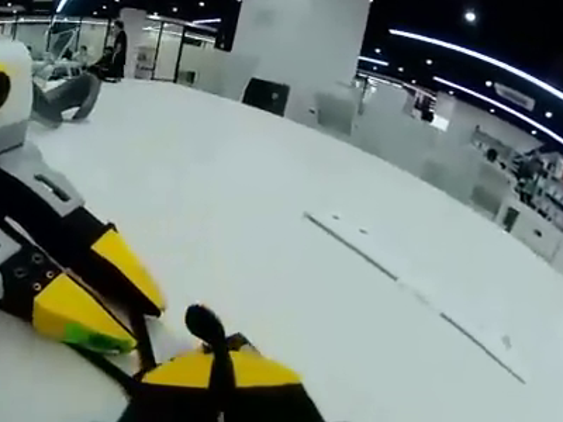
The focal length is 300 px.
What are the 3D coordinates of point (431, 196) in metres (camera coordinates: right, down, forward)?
(0.363, -0.033, 0.647)

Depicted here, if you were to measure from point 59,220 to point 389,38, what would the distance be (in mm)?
5876

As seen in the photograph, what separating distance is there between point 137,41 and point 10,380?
6.078 m

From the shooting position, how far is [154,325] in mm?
136

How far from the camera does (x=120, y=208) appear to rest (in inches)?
8.90

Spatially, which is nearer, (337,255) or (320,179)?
(337,255)

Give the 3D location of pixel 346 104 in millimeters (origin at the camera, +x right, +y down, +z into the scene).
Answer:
(564, -855, 2288)

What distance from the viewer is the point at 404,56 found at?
4.897m

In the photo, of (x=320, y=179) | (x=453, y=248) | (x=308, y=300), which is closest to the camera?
(x=308, y=300)

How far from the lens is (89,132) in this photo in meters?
0.389

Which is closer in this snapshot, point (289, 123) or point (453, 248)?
point (453, 248)

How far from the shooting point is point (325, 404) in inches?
4.93

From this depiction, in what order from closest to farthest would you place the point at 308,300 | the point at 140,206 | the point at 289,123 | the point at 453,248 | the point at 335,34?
the point at 308,300
the point at 140,206
the point at 453,248
the point at 289,123
the point at 335,34

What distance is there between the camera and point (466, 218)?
0.585m

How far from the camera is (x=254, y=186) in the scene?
36.3cm

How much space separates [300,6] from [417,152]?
218.8cm

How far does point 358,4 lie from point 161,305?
11.463ft

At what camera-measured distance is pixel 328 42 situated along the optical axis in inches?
102.30

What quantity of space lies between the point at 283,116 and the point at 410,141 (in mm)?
1931

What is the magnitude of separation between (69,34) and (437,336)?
1.241 meters

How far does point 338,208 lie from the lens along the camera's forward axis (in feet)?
1.230

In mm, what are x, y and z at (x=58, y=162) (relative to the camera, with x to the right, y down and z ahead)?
(-252, -57, 266)

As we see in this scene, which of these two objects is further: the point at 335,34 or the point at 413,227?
the point at 335,34
